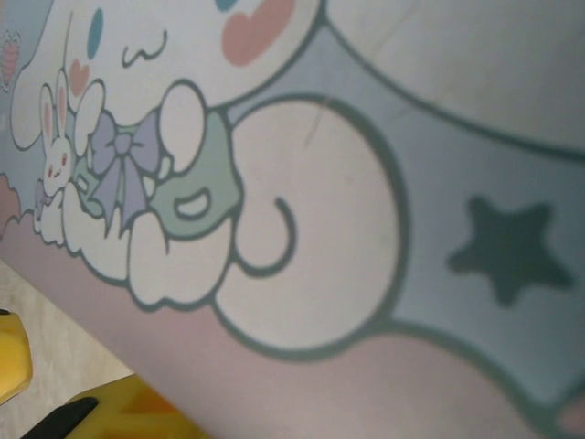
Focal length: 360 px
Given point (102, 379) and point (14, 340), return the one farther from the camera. Point (102, 379)
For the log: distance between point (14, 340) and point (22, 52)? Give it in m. 0.105m
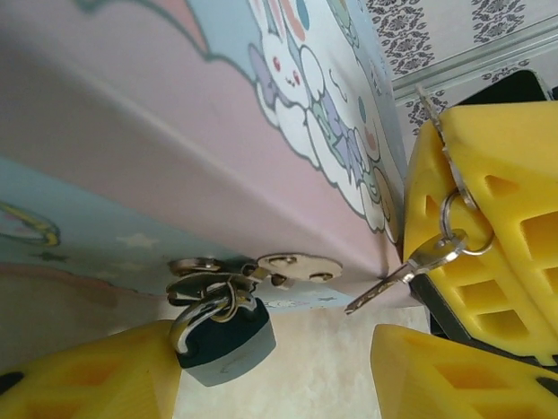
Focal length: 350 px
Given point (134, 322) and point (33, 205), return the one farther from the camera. Point (134, 322)
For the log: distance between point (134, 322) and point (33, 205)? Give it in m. 0.070m
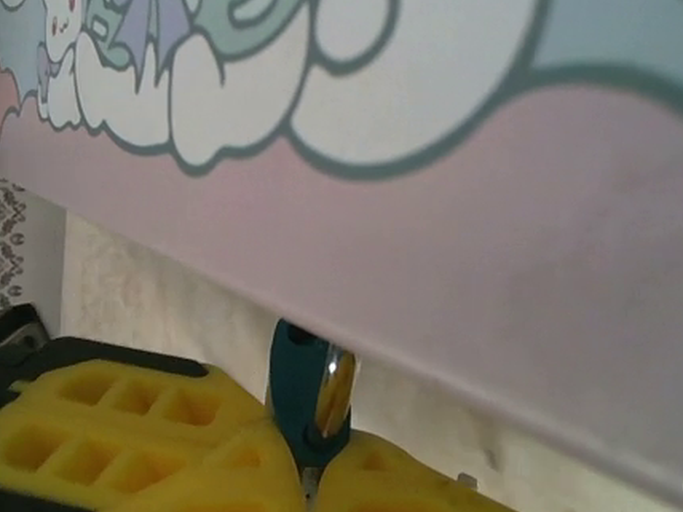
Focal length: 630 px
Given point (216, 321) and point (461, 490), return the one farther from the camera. Point (216, 321)
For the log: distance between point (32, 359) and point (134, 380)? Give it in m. 0.025m
